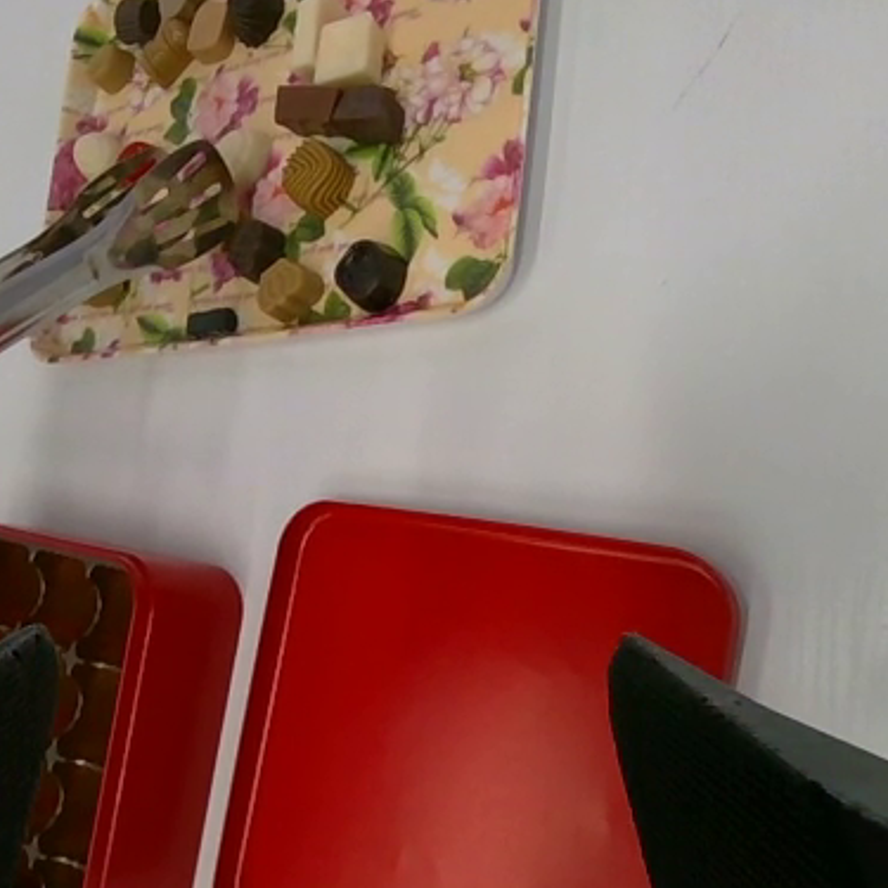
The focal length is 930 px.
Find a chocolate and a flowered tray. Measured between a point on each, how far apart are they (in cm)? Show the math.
Chocolate: at (372, 271), depth ≈ 37.3 cm
Flowered tray: at (441, 197), depth ≈ 37.2 cm
Difference in the image plane ≈ 4.0 cm
Depth difference = 37.3 − 37.2 = 0.1 cm
Distance = √(difference in the image plane² + depth difference²) = √(4.0² + 0.1²) = 4.0 cm
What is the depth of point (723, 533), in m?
0.294
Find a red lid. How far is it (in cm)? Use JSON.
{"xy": [429, 844], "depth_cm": 34.1}
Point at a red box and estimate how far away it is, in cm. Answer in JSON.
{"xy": [145, 626], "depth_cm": 36.8}
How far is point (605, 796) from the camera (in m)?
0.304
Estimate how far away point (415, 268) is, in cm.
37.5
